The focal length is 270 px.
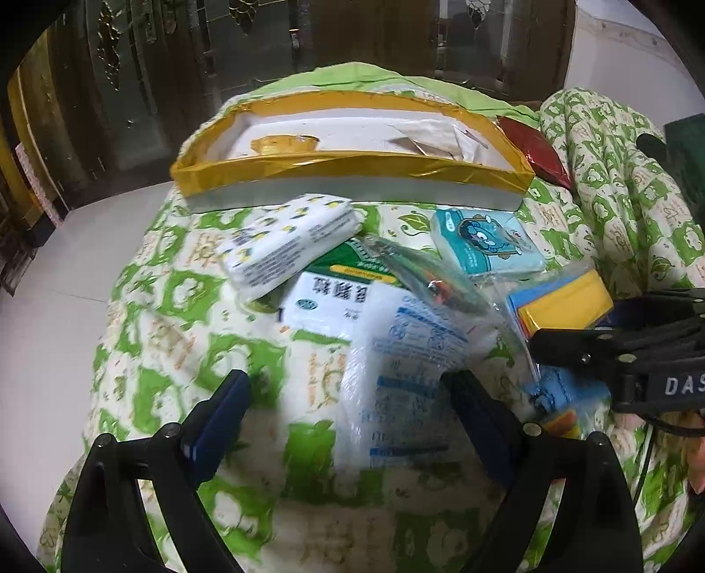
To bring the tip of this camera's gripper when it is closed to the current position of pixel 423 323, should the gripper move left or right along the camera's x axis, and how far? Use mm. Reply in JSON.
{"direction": "right", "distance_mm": 32}

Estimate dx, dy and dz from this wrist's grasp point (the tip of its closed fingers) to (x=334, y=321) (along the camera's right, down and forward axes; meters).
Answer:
(-0.008, -0.022, 0.008)

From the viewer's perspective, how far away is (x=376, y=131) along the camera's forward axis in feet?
0.899

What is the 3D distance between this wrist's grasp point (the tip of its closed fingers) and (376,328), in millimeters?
24

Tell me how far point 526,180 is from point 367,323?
0.180m

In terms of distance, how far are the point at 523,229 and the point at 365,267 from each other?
137 mm

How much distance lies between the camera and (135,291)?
147mm

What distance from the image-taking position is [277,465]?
9.8 centimetres

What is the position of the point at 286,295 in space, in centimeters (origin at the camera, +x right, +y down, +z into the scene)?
(-3.5, 0.0, 14.2)

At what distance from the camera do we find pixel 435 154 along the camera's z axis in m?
0.220

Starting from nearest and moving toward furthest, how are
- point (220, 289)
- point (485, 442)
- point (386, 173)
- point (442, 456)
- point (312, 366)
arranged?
1. point (485, 442)
2. point (442, 456)
3. point (312, 366)
4. point (220, 289)
5. point (386, 173)

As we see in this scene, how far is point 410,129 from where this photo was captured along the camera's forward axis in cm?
21.7

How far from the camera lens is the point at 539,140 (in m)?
0.266

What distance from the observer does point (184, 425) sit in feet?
0.223

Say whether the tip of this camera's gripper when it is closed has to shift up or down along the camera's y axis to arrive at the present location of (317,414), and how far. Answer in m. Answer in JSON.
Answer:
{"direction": "down", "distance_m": 0.020}

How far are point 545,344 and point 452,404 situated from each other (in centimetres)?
6.0

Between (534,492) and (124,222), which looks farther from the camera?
(124,222)

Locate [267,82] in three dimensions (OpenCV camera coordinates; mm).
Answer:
(-343, -875, 811)

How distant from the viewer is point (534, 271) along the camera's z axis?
153mm

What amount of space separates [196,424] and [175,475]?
0.023 meters

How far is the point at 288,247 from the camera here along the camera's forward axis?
0.124m

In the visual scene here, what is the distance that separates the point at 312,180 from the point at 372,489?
186 mm

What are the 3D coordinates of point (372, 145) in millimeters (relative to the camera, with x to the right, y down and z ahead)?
(22, -160, 254)

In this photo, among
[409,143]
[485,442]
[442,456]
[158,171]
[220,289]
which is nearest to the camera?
[485,442]

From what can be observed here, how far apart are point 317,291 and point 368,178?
0.308 feet

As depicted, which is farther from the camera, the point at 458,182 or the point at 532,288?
the point at 458,182
